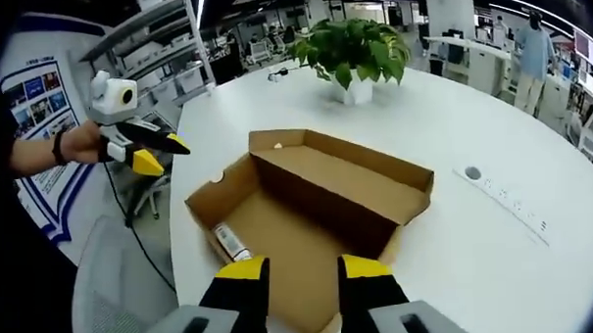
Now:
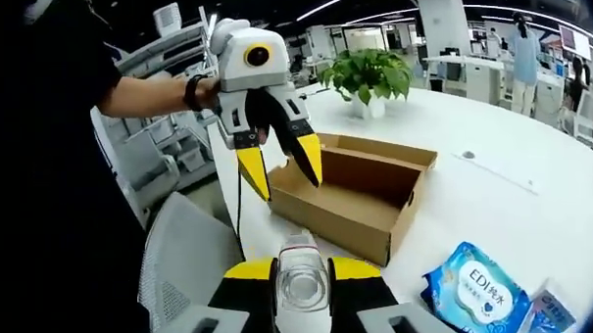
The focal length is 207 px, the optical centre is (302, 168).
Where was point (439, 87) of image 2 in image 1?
[439, 69]
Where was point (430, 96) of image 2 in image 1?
[429, 80]
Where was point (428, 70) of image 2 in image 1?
[429, 49]
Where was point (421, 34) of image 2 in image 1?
[424, 13]
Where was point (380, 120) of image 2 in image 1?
[365, 108]
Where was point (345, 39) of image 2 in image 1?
[344, 12]
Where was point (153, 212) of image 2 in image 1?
[134, 192]
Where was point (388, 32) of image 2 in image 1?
[390, 8]
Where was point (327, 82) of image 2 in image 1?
[302, 57]
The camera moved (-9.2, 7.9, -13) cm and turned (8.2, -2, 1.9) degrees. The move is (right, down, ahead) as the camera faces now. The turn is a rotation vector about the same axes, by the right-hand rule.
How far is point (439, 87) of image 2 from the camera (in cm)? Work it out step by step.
Match in image 1: (439, 69)
Lens distortion: too large to triangulate
Depth ~ 300.2 cm
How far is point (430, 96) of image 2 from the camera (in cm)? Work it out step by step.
Match in image 1: (429, 80)
Lens distortion: too large to triangulate
Depth ~ 88.5 cm
